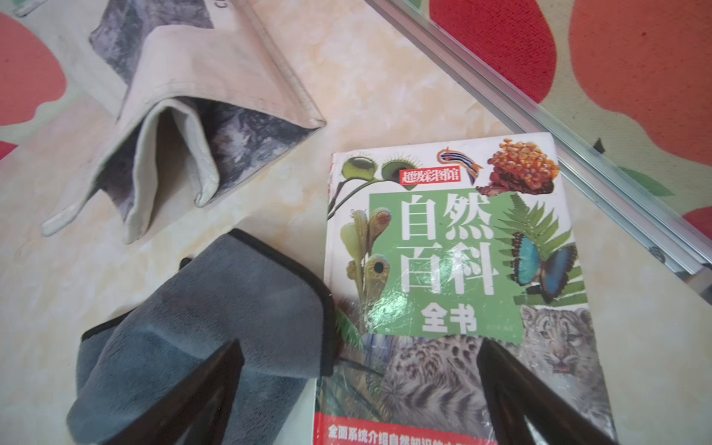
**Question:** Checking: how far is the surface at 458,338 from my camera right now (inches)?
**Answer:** About 6.4 in.

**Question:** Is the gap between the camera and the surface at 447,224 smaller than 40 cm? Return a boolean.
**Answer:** True

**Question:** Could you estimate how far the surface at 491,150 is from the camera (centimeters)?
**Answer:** About 19.2 cm.

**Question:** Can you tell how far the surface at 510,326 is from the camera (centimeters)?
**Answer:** About 15.9 cm.

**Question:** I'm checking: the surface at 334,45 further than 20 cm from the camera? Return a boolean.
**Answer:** True

